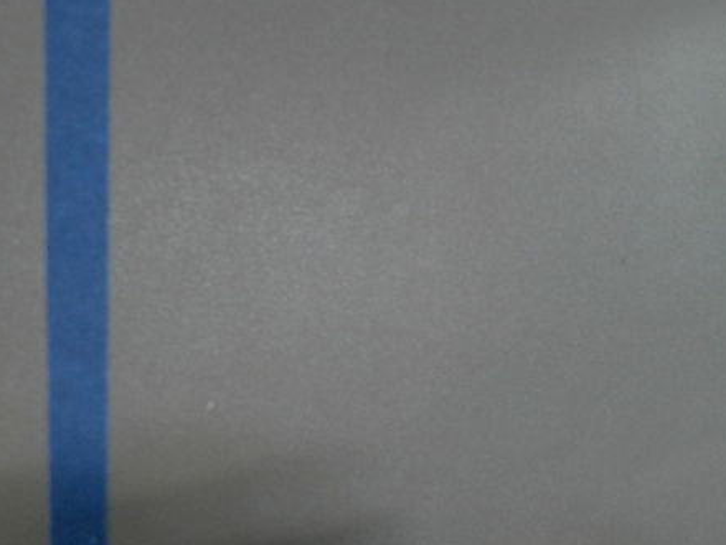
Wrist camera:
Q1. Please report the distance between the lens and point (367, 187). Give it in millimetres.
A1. 162 millimetres.

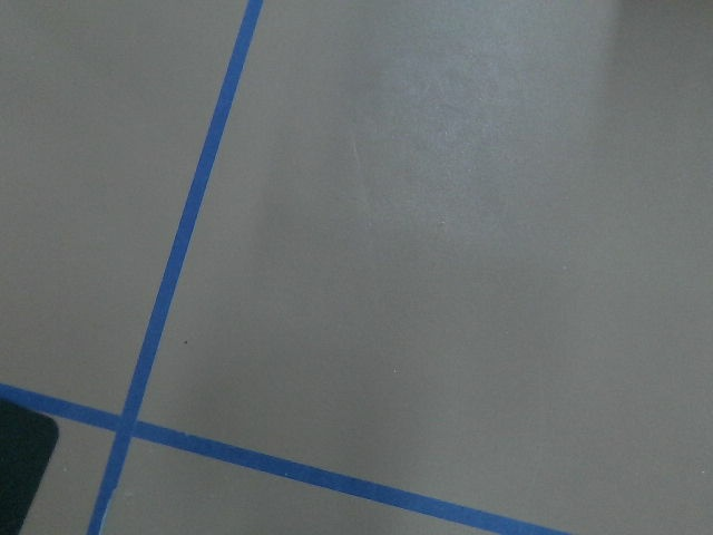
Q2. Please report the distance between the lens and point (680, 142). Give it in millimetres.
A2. 326 millimetres.

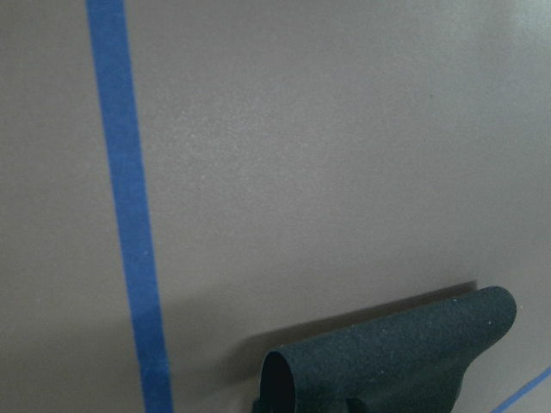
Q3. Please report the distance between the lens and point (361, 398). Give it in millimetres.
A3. 173 millimetres.

